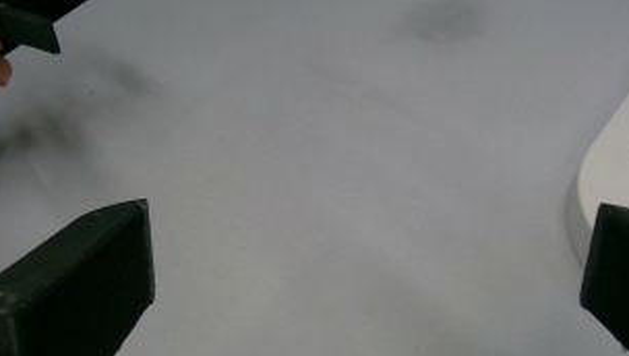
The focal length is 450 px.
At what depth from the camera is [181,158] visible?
12.69 inches

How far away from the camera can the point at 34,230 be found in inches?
12.87

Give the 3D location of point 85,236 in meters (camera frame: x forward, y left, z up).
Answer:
(0.076, 0.039, -0.010)

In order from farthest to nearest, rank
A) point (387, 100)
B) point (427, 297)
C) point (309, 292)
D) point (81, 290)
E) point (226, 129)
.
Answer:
point (226, 129) > point (387, 100) > point (309, 292) > point (427, 297) > point (81, 290)

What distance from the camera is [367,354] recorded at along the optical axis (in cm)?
20.3

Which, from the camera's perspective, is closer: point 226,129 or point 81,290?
point 81,290

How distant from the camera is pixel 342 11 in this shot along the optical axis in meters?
0.363

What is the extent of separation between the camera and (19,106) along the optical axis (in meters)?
0.442

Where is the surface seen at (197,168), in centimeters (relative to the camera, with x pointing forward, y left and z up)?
(31.0, 8.0, 0.6)

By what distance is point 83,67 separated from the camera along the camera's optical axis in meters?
0.446

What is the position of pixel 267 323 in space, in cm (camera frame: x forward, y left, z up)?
(22.8, 2.4, -7.4)

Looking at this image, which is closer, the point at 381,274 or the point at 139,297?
the point at 139,297

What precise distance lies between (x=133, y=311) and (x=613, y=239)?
89 millimetres

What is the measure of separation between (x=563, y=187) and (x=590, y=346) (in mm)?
77

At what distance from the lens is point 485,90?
0.270 m

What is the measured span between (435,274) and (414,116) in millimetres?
103

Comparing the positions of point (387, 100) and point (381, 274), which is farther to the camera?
point (387, 100)

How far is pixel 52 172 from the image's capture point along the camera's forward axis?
0.362 meters

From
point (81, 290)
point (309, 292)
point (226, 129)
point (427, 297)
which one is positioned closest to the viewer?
point (81, 290)

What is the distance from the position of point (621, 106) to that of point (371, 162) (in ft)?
0.414

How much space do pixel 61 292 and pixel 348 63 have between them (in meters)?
0.283

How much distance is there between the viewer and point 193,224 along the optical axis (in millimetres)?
283

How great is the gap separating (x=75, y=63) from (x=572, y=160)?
453 mm
